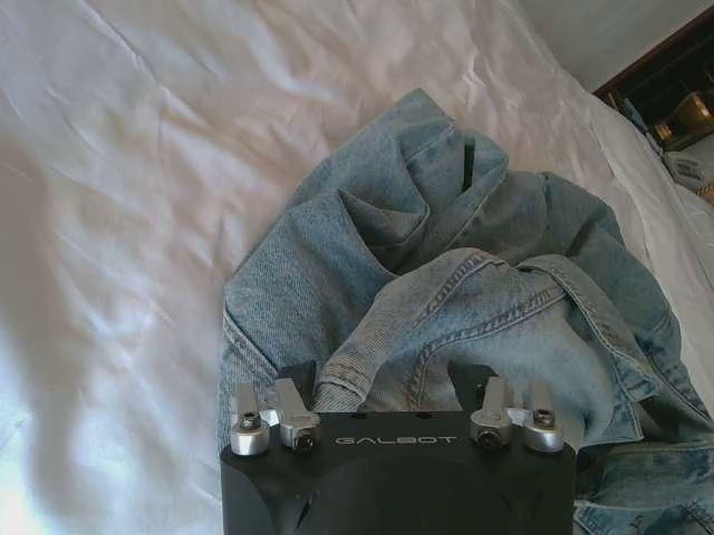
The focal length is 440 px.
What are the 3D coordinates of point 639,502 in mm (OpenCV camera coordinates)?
(209, 171, 323)

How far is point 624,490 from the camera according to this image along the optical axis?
33.0 cm

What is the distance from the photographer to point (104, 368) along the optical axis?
0.224m

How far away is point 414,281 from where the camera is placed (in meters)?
0.247

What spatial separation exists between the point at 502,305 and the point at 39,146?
0.282m

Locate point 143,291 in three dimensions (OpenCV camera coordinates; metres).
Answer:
(-0.123, 0.011, 0.250)

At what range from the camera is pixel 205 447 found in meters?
0.241

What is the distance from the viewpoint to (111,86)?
0.283 metres

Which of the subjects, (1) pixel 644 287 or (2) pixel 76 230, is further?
(1) pixel 644 287

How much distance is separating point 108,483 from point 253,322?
106mm

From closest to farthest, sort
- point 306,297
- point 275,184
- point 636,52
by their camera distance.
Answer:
1. point 306,297
2. point 275,184
3. point 636,52

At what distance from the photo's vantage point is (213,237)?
0.293 metres

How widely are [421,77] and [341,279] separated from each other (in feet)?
1.393

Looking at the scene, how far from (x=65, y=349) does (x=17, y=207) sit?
0.078 meters

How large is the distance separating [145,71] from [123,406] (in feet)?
0.736

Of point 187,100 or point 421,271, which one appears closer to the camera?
point 421,271

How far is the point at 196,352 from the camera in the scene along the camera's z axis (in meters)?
0.257

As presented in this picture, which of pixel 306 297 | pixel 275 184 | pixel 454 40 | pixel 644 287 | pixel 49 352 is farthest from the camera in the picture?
pixel 454 40

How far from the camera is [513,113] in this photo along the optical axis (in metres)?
0.800

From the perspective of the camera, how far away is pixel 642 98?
10.392 ft

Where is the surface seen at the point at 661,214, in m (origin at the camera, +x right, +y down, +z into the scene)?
(0.737, -0.142, 1.063)

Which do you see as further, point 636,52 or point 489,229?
point 636,52

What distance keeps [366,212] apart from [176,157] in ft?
0.445
